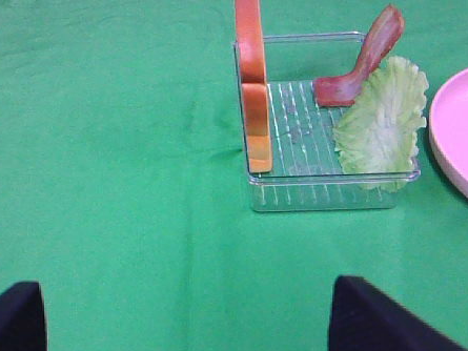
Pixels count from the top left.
[INFO] fingertip-to-lettuce lateral offset: 175 mm right
[INFO] the lettuce depth value: 468 mm
